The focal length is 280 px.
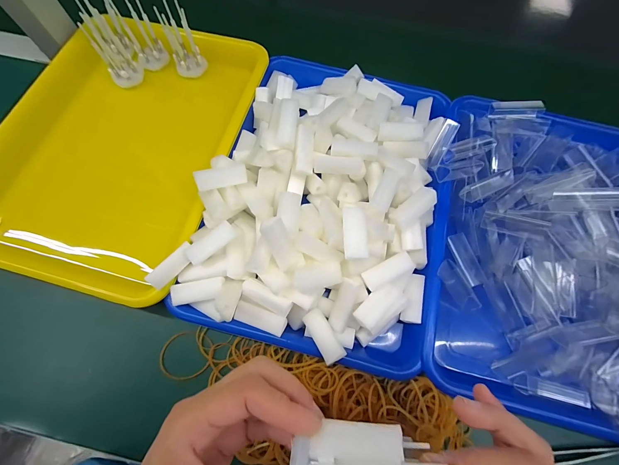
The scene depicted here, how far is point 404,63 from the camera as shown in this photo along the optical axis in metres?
0.685

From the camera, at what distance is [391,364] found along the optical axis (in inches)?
9.98

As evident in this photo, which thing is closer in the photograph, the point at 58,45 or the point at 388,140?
the point at 388,140

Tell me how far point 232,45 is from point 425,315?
0.438 meters

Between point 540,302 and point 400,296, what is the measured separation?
5.54 inches

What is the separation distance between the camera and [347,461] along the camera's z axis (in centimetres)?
13.6

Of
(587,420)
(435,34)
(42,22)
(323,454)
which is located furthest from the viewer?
(435,34)

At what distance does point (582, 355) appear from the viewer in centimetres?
25.1

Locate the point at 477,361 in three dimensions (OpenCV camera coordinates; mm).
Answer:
(160, 123, 269)

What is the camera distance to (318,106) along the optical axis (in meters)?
0.325

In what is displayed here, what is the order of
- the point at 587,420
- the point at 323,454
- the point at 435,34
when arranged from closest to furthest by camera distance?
the point at 323,454 < the point at 587,420 < the point at 435,34

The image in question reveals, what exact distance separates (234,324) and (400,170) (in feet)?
0.694

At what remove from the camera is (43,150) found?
33.0 cm

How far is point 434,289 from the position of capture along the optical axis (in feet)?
0.870

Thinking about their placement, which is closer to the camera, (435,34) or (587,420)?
(587,420)

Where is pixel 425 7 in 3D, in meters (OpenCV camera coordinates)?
(0.255, -0.494, 0.621)

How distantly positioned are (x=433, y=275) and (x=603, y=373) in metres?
0.167

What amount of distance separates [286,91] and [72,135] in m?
0.270

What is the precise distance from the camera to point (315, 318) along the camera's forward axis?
0.822ft

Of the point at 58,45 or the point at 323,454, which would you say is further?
the point at 58,45

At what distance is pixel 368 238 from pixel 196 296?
0.159 meters

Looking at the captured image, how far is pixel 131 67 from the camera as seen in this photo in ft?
1.158

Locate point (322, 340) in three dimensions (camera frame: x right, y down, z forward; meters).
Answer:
(0.011, 0.092, 0.240)
